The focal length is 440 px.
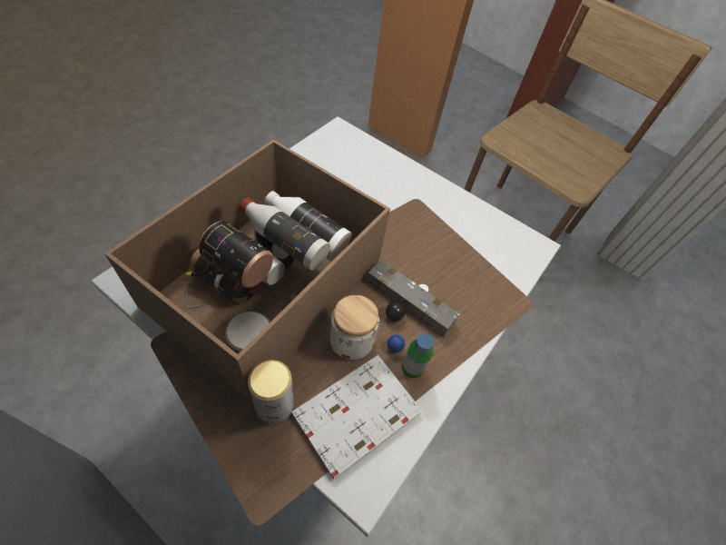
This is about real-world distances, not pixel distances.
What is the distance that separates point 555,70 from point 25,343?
209.0 cm

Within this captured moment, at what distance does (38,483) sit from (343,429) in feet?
1.63

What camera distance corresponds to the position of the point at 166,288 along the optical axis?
88.0 cm

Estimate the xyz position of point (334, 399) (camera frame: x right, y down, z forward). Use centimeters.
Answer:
(-5.1, 22.4, 77.4)

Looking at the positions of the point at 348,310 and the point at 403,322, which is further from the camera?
the point at 403,322

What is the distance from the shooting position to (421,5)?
1723 mm

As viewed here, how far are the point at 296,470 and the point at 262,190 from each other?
583mm

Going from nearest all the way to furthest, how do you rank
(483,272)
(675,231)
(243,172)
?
1. (243,172)
2. (483,272)
3. (675,231)

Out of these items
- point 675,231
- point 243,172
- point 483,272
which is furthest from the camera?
point 675,231

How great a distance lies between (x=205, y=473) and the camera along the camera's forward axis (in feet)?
4.18

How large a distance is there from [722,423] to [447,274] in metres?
1.31

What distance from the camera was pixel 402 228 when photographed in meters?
1.04

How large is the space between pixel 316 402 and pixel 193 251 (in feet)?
1.31

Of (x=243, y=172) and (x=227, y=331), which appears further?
(x=243, y=172)

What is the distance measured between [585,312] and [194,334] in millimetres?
1562

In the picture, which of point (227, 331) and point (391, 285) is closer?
point (227, 331)

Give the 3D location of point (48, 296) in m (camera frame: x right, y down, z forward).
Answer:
(-1.113, 0.085, 1.549)

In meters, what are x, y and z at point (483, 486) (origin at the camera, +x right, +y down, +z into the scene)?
(0.366, 0.650, 1.331)

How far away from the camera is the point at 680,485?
1.39m

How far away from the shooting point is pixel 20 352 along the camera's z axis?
142.4cm

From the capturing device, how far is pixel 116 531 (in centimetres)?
85.9

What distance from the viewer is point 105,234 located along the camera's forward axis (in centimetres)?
172.8

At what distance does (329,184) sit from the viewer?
2.938 ft
